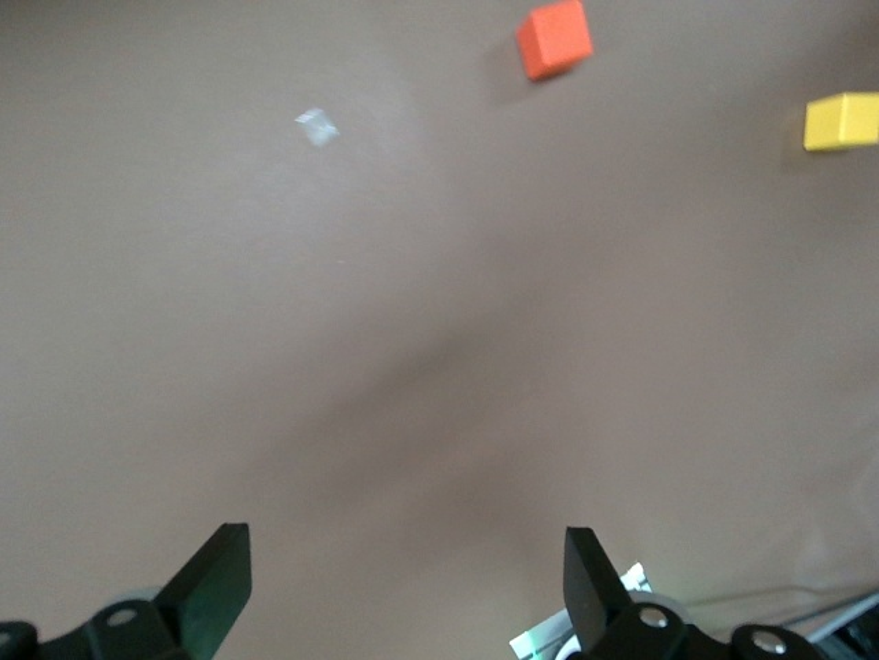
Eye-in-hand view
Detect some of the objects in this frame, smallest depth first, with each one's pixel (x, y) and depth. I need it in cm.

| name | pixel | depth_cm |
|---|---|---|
| orange block | [552, 39] | 49.8 |
| clear plastic piece | [316, 125] | 51.6 |
| yellow block | [846, 120] | 57.3 |

